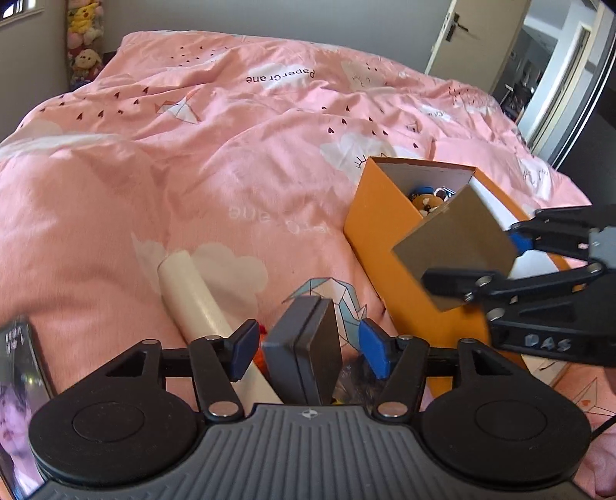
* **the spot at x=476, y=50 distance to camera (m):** 1.54
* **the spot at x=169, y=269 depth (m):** 0.21
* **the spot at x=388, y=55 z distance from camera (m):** 1.66
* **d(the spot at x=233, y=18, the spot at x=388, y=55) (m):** 1.11
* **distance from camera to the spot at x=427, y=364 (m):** 0.09
